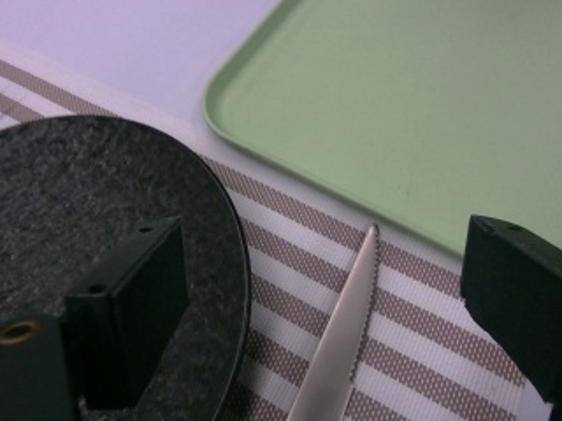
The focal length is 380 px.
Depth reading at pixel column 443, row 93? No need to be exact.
23 centimeters
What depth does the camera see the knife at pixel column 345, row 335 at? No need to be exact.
17 centimeters
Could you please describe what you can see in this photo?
A round, dark speckled board or plate is on the left, and a light green tray with a raised rim is at the upper right. Between them, a knife blade with its tip pointing up lies on a brown and white striped mat. Black gripper fingers show at the left and right edges, and a pale surface is visible at the top.
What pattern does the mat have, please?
Brown and white stripes
